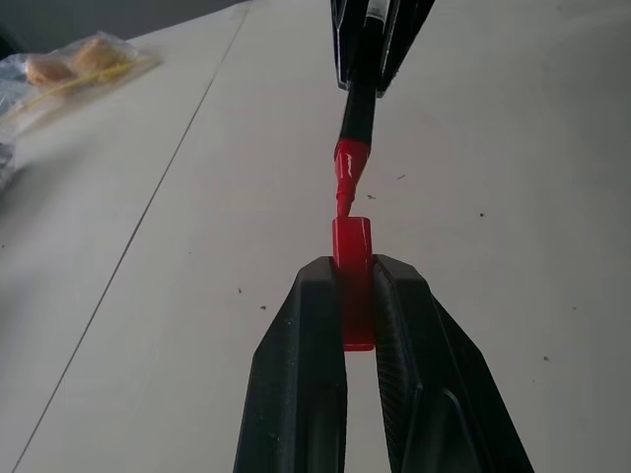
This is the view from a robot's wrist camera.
The distance from the camera to the tiny bright red plastic cap near (x=353, y=258) is 97 millimetres.
The spot at pixel (x=31, y=117) is at a depth of 425 millimetres.
The tiny bright red plastic cap near (x=353, y=258) and the spot at pixel (x=89, y=54) are 472 millimetres apart.
The z-distance from the camera to the spot at pixel (x=173, y=194) is 283 millimetres.
The depth of the spot at pixel (x=237, y=249) is 227 millimetres.
